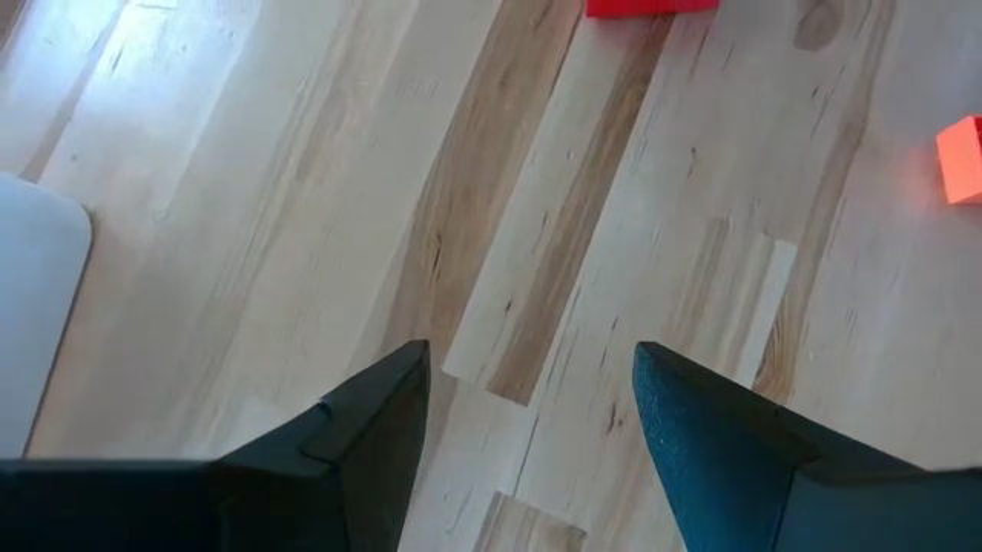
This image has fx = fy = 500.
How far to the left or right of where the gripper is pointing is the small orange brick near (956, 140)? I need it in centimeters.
Relative to the jaws, the side-to-side position of the small orange brick near (956, 140) is 18.3 centimeters right.
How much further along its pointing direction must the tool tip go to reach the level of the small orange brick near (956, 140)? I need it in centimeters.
Along the tool axis, the small orange brick near (956, 140) sits beyond the tool tip by 11.8 centimeters.
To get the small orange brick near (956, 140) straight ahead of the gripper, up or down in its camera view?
In the gripper's camera frame, the direction toward the small orange brick near (956, 140) is up.
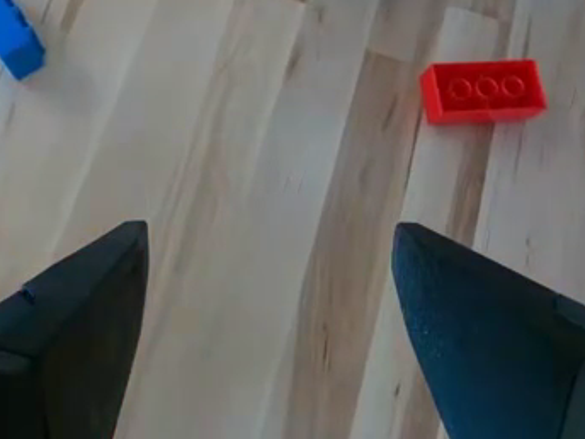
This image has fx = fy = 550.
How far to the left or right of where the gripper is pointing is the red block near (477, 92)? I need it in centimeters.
Relative to the jaws, the side-to-side position of the red block near (477, 92) is 13.2 centimeters right.
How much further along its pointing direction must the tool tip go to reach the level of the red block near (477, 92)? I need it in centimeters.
Along the tool axis, the red block near (477, 92) sits beyond the tool tip by 21.4 centimeters.
